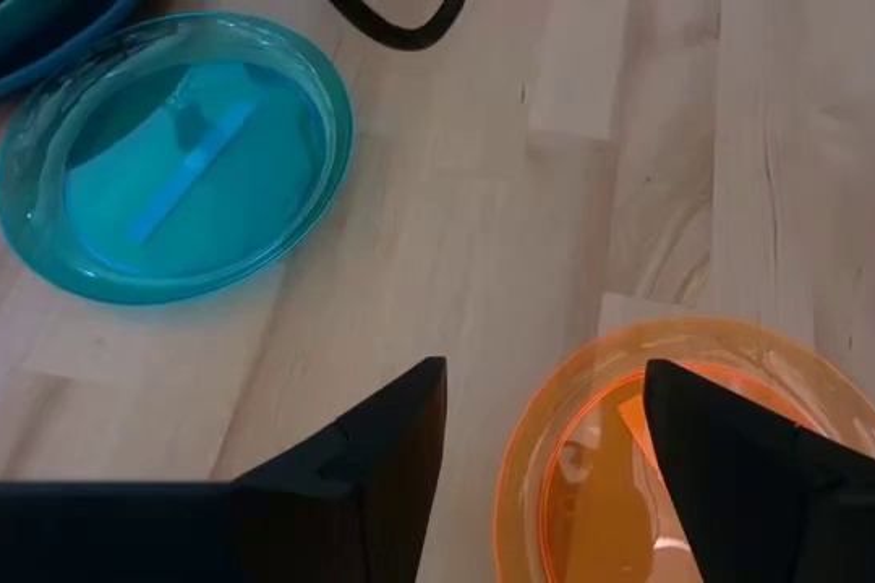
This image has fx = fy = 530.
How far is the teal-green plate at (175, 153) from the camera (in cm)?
22.8
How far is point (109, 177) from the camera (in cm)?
24.0
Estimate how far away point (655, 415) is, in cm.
10.0
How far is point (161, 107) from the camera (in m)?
0.25
